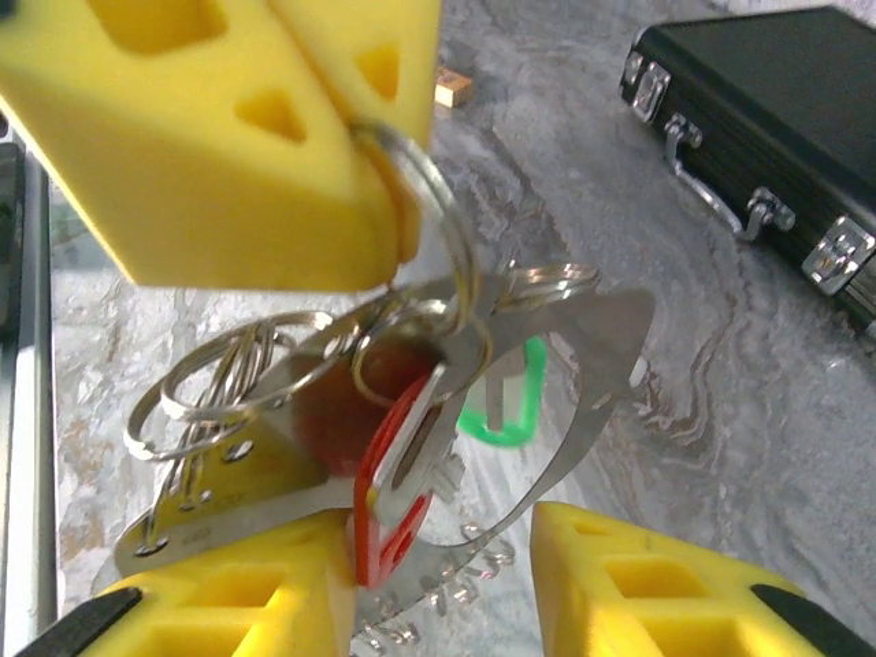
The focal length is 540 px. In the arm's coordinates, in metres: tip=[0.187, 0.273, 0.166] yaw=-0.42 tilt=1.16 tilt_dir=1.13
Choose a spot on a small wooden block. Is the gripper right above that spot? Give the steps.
Small wooden block: at (455, 88)
Where the gripper would land: below the picture
Offset right in the picture ≈ 0.021 m
Offset up in the picture ≈ 0.424 m
Picture right, in the arm's axes = (cos(yaw), sin(yaw)) = (cos(-0.42), sin(-0.42)) = (0.913, -0.408)
Picture up, in the arm's axes = (-sin(yaw), cos(yaw)) = (0.408, 0.913)
Move = offset right * picture right + offset up * picture up = 0.021 * (0.913, -0.408) + 0.424 * (0.408, 0.913) = (0.192, 0.379) m
New position = tip + move = (0.187, 0.273) + (0.192, 0.379) = (0.379, 0.652) m
Distance to move = sqrt(0.192^2 + 0.379^2) = 0.425 m
Lined up (within 0.02 m)? 0.425 >= 0.02, so no
